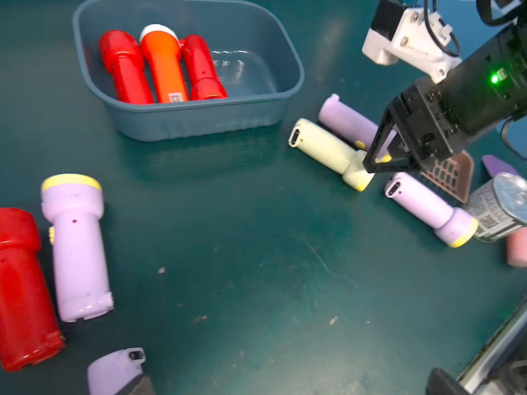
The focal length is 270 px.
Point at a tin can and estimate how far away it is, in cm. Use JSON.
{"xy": [506, 205], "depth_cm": 34.1}
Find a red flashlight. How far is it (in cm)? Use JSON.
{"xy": [0, 234], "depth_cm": 21.0}
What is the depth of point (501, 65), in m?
0.20
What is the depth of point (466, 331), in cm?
33.1
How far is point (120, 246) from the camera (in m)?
0.27
